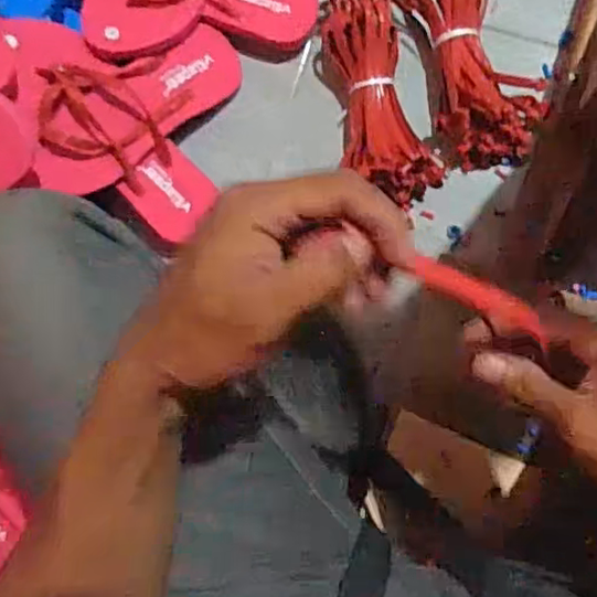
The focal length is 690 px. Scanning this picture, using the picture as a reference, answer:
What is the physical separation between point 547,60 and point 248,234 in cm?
50.1

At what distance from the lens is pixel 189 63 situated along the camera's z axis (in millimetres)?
655

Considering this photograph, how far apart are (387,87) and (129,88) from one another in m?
0.232

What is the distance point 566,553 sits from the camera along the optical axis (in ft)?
1.277

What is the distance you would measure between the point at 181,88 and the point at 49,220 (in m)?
0.344

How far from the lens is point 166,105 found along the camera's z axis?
647 mm

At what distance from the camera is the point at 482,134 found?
2.003ft

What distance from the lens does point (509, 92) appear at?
0.627 meters

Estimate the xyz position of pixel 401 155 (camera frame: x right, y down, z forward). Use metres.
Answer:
(0.092, -0.127, 0.601)

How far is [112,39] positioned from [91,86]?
4.9cm

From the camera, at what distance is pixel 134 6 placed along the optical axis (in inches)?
25.01

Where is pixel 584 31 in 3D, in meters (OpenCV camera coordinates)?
(0.246, -0.229, 0.570)

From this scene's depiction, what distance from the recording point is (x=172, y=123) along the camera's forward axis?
2.102 feet

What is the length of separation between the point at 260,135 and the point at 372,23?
0.169 metres

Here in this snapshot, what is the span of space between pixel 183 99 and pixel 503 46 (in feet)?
1.007

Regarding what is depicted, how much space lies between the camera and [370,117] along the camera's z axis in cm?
61.3

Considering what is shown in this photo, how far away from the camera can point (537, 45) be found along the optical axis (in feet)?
2.078

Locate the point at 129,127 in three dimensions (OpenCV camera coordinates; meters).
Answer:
(-0.147, -0.153, 0.629)
